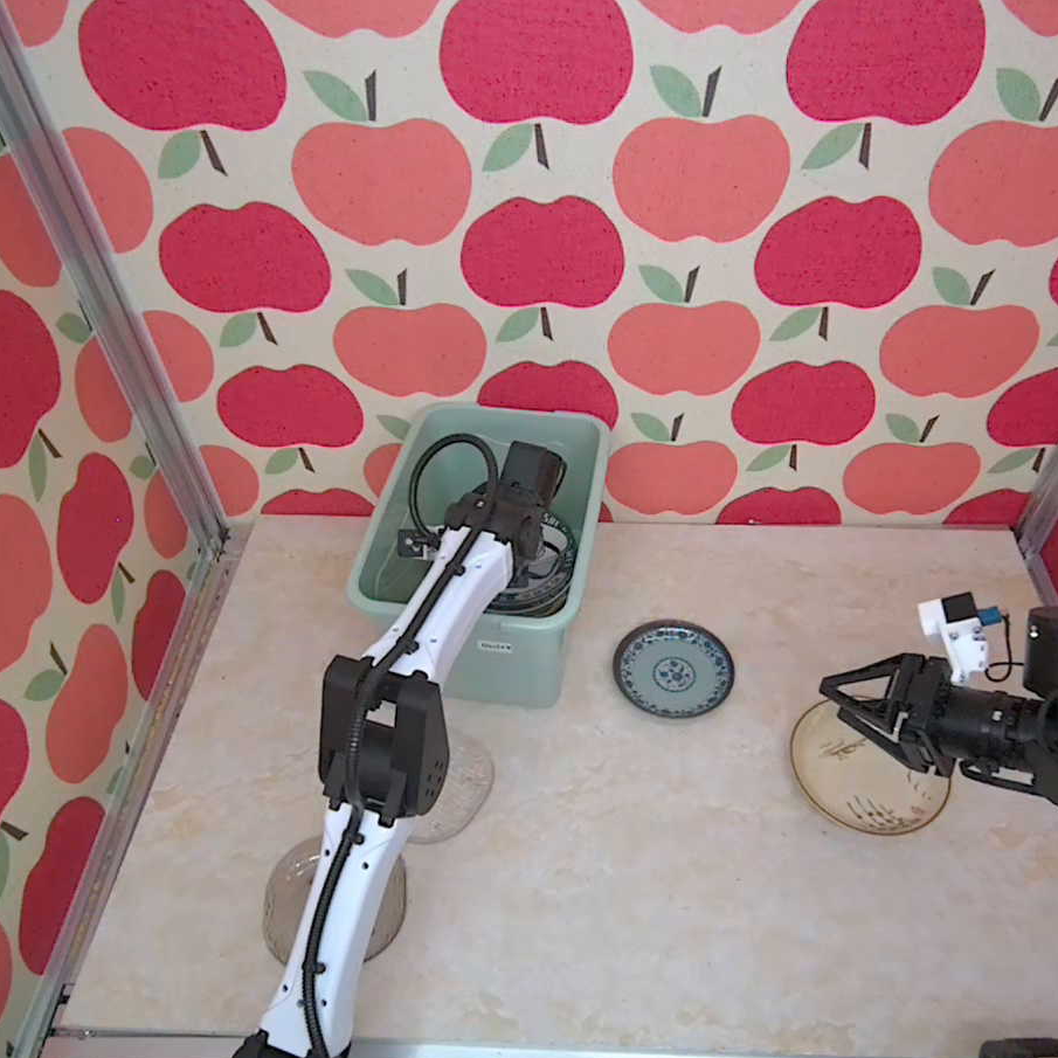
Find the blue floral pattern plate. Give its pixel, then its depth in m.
(662, 669), 1.074 m
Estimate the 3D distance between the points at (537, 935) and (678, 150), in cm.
82.8
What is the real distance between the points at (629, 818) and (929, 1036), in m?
0.356
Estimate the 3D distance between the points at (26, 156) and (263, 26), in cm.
27.0
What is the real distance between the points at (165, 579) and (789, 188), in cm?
91.4
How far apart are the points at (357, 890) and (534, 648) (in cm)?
34.0
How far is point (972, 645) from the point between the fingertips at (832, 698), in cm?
12.2
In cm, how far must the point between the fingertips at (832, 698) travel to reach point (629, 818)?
30.2
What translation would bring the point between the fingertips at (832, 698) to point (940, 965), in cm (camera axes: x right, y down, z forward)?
13.6, 27.6, 9.7
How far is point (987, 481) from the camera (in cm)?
120.7
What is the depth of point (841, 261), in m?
0.982
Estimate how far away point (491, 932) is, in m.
0.874
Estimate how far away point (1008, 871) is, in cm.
91.4
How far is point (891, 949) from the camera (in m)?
0.865
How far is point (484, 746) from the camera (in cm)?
102.0
